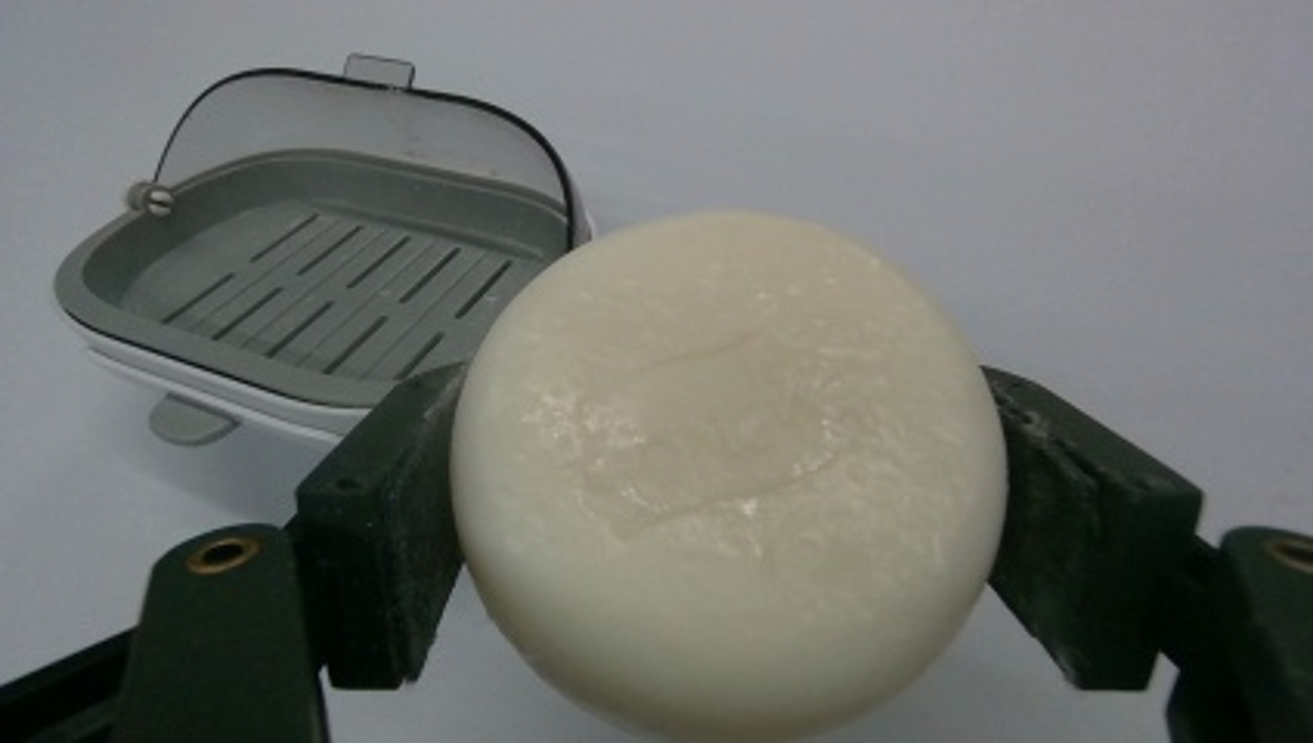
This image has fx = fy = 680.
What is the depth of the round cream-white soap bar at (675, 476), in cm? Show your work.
Physical span ≈ 6.0 cm
Edges: (453, 476), (1004, 476)
Span in pixels = 1004 - 453 = 551 px
Depth = focal length × physical span / span in pixels = 680 × 6.0 / 551 = 7.4 cm
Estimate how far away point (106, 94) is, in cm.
30.5
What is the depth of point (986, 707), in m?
0.135
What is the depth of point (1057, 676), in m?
0.137
